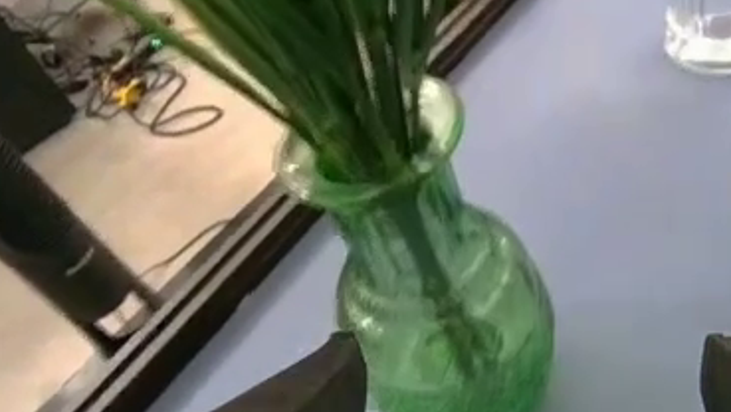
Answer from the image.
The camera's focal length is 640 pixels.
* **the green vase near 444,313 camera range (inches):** 7.3
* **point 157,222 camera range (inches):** 75.1
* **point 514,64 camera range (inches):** 15.8
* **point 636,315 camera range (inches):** 9.8
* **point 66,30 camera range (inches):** 120.0
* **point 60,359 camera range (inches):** 64.8
